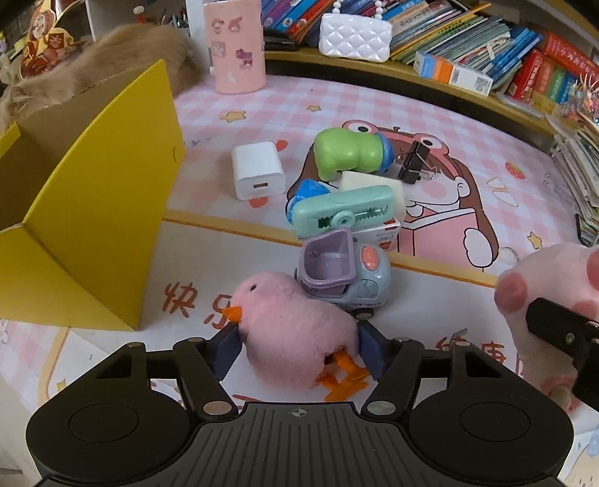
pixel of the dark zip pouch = no dark zip pouch in this image
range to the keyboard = no keyboard in view
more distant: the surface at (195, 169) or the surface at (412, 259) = the surface at (195, 169)
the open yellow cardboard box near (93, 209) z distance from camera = 0.125 metres
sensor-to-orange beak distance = 0.137 metres
